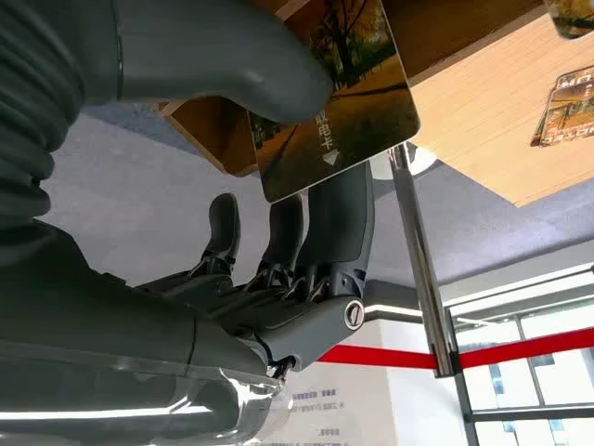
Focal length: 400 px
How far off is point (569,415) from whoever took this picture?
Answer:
It's roughly 2032 mm from the lens.
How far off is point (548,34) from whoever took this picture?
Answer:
It's roughly 235 mm from the lens.
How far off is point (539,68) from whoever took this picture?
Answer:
It's roughly 258 mm from the lens.
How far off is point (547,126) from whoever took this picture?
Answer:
It's roughly 311 mm from the lens.
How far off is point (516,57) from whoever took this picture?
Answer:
It's roughly 249 mm from the lens.
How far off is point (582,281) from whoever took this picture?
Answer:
It's roughly 2120 mm from the lens.
